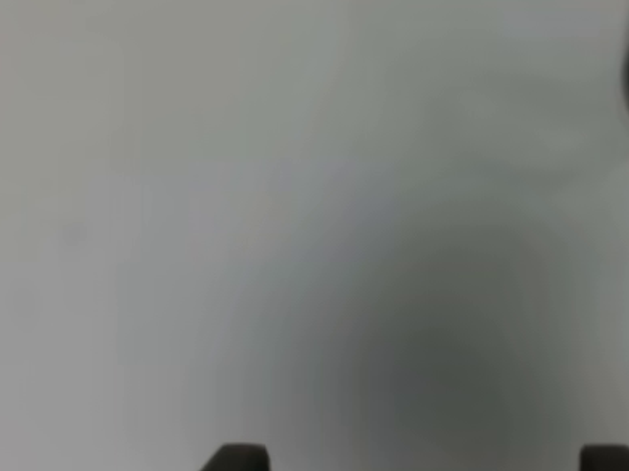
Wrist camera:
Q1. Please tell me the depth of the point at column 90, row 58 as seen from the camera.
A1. 43.5cm

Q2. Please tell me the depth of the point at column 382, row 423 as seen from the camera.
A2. 37.1cm

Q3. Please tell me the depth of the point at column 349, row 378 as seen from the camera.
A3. 37.8cm

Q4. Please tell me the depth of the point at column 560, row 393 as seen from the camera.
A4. 37.1cm

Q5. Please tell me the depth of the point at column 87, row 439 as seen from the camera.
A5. 37.4cm

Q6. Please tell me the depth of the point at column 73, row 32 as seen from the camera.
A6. 44.0cm

